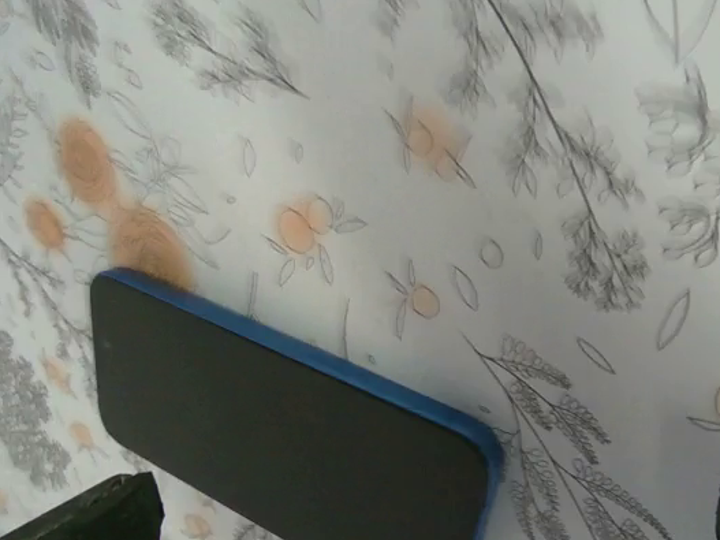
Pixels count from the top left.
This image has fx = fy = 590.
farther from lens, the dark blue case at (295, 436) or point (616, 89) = dark blue case at (295, 436)
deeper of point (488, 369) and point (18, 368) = point (18, 368)
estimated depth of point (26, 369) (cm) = 27.3
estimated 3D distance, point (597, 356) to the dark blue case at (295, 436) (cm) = 9.4
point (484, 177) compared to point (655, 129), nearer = point (655, 129)
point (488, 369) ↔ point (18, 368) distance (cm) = 22.8
